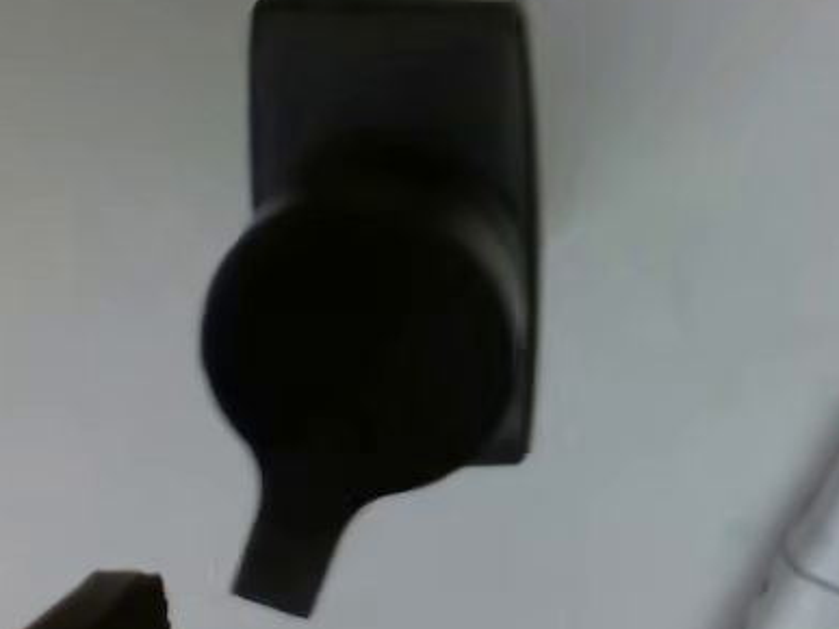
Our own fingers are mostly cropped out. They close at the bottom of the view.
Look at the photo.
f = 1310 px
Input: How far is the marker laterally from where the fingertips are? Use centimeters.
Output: right 6 cm
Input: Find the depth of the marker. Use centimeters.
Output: 28 cm
